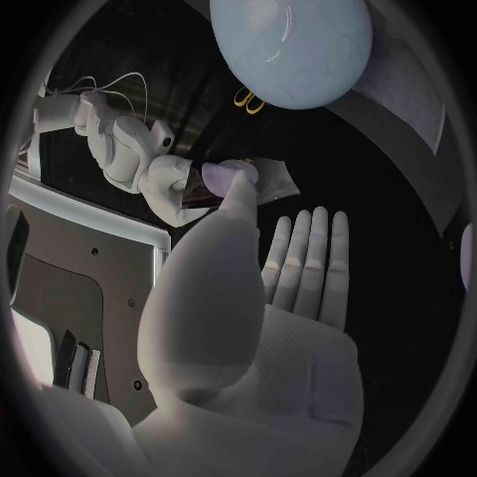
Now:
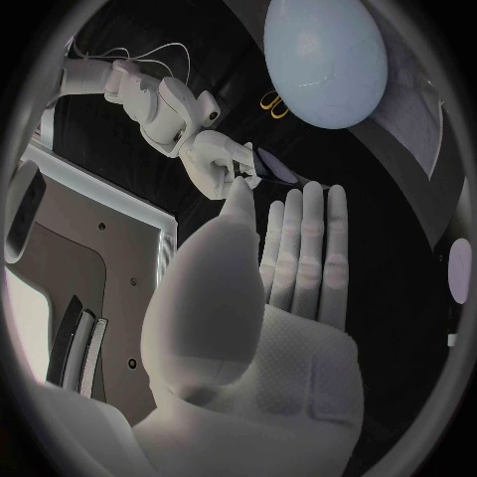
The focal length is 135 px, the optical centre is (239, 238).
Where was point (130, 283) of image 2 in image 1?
[128, 305]
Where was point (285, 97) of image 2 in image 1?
[245, 80]
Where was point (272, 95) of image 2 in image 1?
[245, 90]
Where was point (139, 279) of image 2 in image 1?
[136, 300]
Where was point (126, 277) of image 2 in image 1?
[123, 299]
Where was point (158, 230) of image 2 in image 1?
[151, 247]
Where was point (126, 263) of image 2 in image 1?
[122, 285]
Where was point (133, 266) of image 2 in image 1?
[130, 287]
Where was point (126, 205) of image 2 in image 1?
[118, 226]
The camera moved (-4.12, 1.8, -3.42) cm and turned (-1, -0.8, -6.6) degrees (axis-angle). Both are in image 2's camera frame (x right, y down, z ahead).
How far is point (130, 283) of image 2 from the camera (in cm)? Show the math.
Same point in image 1: (128, 305)
Lens distortion: too large to triangulate
Estimated depth ≈ 100.9 cm
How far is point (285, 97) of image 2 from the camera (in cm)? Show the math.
Same point in image 1: (245, 80)
Lens distortion: too large to triangulate
Estimated depth ≈ 13.8 cm
